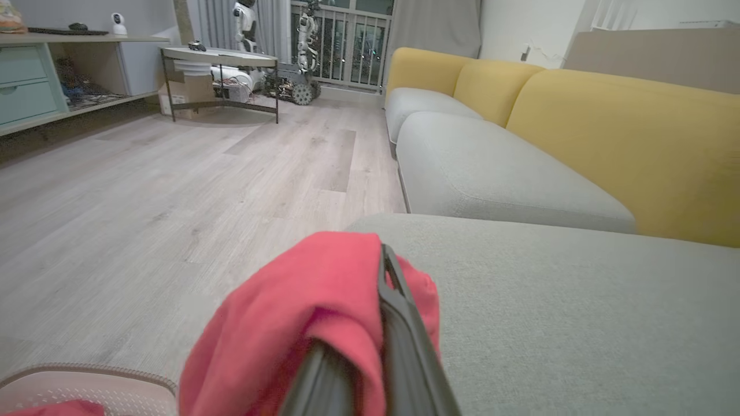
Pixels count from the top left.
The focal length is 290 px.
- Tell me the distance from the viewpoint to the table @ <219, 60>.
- approximately 193.3 cm
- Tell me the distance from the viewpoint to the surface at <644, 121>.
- approximately 84.6 cm
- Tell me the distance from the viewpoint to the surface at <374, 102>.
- approximately 380.6 cm
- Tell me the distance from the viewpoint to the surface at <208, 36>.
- approximately 310.6 cm
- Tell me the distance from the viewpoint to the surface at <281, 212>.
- approximately 122.9 cm
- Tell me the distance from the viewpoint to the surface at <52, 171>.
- approximately 127.6 cm
